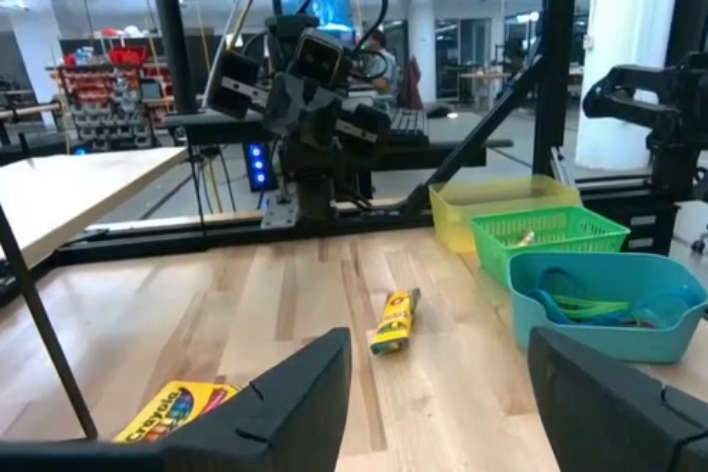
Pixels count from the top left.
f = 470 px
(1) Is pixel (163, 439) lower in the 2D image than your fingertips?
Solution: Yes.
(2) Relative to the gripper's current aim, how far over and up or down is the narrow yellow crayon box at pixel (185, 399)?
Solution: Move 16.1 centimeters left and 14.4 centimeters down.
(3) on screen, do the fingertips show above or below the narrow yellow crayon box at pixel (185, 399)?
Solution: The fingertips appear above the narrow yellow crayon box at pixel (185, 399) in the photo.
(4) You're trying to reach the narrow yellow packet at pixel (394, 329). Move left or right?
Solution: It's left for the narrow yellow packet at pixel (394, 329).
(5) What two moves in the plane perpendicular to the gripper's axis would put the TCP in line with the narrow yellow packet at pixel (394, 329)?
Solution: To line the gripper up with the narrow yellow packet at pixel (394, 329) in its own frame, it should move 1.7 centimeters left and 13.7 centimeters down.
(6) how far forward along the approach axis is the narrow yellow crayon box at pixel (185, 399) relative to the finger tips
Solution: It's 17.4 centimeters.
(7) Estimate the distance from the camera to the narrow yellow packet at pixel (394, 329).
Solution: 40.5 centimeters or so.
